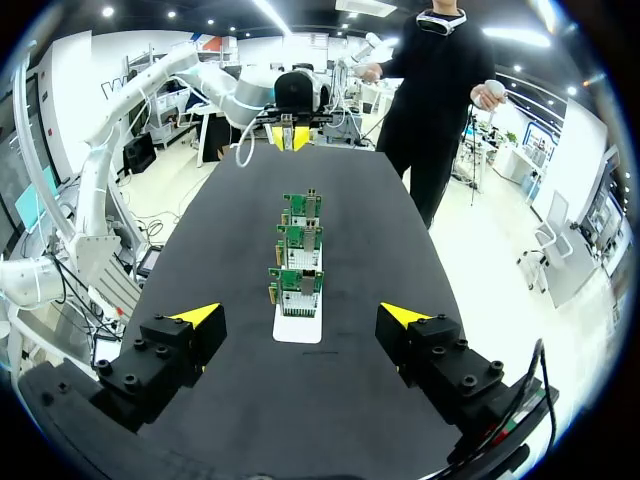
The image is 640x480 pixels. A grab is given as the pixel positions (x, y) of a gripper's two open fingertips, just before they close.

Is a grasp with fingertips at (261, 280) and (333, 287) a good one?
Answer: Yes

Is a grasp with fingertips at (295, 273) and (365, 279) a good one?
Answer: No

